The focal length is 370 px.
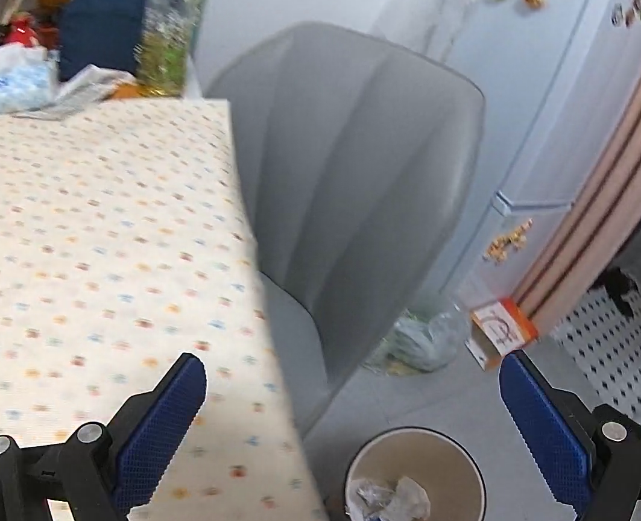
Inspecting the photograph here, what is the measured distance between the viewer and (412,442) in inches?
22.41

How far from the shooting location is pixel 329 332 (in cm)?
60.0

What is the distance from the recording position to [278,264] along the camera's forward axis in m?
0.69

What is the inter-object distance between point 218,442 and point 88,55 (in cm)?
64.0

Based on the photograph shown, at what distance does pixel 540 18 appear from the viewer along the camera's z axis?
651 mm

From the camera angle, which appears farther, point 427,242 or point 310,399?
point 310,399

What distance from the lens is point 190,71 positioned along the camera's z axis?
659mm

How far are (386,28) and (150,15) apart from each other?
2.516 feet

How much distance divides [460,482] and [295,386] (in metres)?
0.34

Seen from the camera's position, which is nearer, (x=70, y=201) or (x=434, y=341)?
(x=70, y=201)

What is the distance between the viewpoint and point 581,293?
3.647ft

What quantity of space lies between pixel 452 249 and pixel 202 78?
89.9 cm

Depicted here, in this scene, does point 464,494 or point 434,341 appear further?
point 434,341

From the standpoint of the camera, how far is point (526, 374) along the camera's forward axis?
0.295ft

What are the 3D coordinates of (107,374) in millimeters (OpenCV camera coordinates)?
(-138, 73, 201)

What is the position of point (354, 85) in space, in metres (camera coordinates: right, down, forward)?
(0.051, -0.276, 0.538)

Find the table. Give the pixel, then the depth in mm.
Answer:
(49, 258), 250 mm

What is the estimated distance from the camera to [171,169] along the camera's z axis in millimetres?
378
